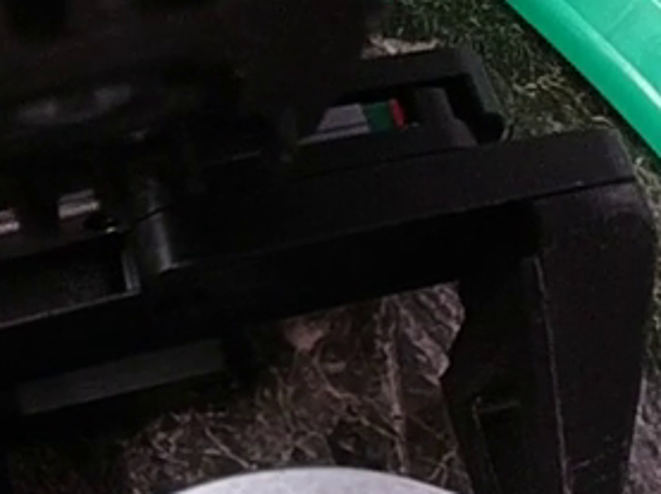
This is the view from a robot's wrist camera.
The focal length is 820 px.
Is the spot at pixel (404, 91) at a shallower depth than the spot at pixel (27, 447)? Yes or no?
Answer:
yes
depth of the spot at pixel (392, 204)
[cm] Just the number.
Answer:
10.5
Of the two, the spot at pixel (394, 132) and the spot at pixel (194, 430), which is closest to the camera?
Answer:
spot at pixel (394, 132)
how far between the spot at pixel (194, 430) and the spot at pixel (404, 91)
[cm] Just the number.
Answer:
8.7
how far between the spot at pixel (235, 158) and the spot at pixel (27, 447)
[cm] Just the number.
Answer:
9.0
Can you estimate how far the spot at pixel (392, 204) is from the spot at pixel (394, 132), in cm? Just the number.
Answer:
1.1
